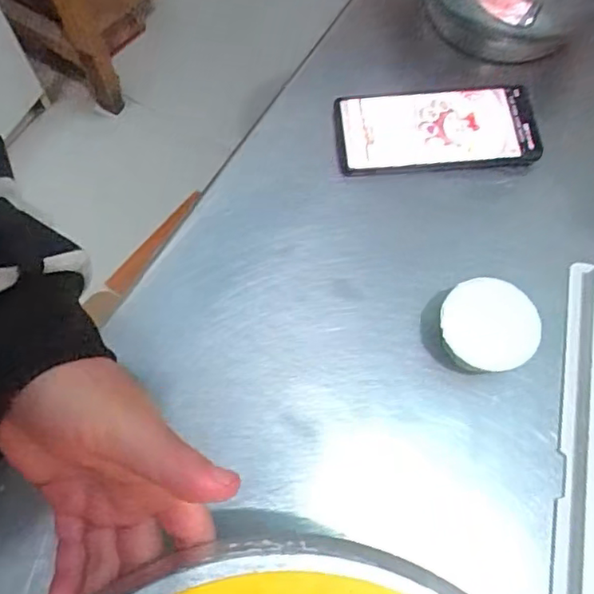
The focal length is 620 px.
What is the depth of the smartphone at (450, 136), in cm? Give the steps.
Opposite edges: (335, 138), (537, 125)
Actual span across the line of sight ≈ 16.9 cm
Span in pixels = √((537 − 335)² + (138 − 125)²) = 202 px
Distance = focal length × actual span / span in pixels = 620 × 16.9 / 202 = 51.9 cm
